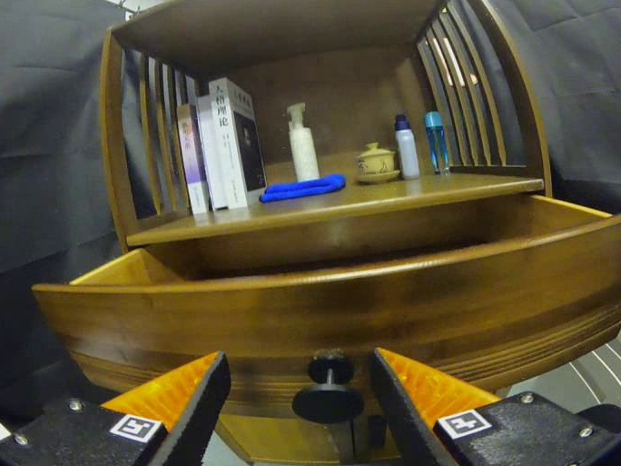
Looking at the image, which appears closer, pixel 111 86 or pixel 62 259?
pixel 111 86

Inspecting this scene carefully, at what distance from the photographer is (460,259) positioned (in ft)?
0.462

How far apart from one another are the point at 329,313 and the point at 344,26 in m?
0.574

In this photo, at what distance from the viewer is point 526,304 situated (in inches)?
5.75

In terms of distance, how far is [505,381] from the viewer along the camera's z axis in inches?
6.47

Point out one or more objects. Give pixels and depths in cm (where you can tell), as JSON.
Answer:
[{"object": "white pump bottle", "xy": [301, 143], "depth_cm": 52.2}, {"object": "countertop", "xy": [433, 191], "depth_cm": 31.1}, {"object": "small lidded ceramic jar", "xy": [378, 163], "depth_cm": 50.9}, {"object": "blue bottle", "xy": [435, 143], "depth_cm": 52.4}, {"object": "folded blue cloth", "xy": [301, 187], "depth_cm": 50.1}, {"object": "black round knob", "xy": [330, 391]}]

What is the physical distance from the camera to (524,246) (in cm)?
13.6

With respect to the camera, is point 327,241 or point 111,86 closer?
point 111,86

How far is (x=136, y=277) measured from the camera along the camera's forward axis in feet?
1.008

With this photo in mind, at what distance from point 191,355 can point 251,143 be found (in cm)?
48.6

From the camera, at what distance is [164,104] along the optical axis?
429mm

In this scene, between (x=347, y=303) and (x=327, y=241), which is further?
(x=327, y=241)

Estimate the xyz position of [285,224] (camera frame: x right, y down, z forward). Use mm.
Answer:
(-26, -10, 310)

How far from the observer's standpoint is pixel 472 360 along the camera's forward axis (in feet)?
0.528

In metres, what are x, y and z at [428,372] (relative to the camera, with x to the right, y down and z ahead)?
(0.052, 0.070, 0.110)

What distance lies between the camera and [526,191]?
0.271 metres

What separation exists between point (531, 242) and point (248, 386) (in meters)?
0.211

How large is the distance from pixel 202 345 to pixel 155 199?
333 mm
